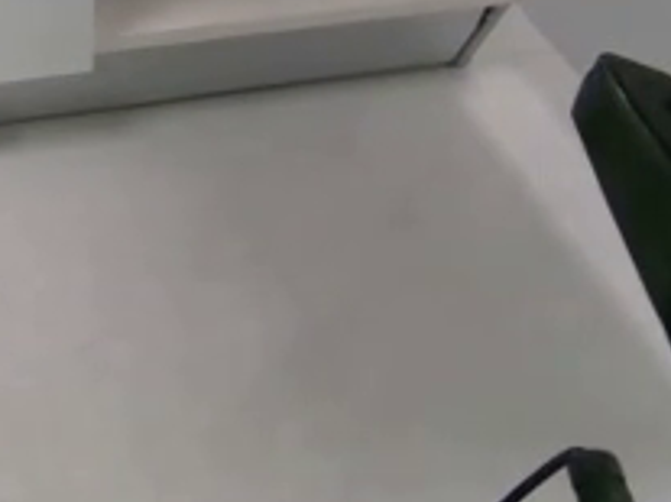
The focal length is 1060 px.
> Give the depth of the point at (341, 85) relative to the camera.
Options: 139 cm | 203 cm | 95 cm | 65 cm
95 cm
> Measured from the camera, is the point at (299, 92) farther than the point at (410, 487)?
Options: No | Yes
Yes
> Need to know the nearer one: the point at (588, 257) or the point at (296, 471).
Options: the point at (588, 257) | the point at (296, 471)
the point at (296, 471)
> From the camera, how far is the point at (283, 182)?
Options: 391 cm | 185 cm | 88 cm
88 cm
> Say how far the point at (296, 471) is from the point at (1, 102).
Options: 37 cm | 19 cm | 27 cm | 53 cm
37 cm
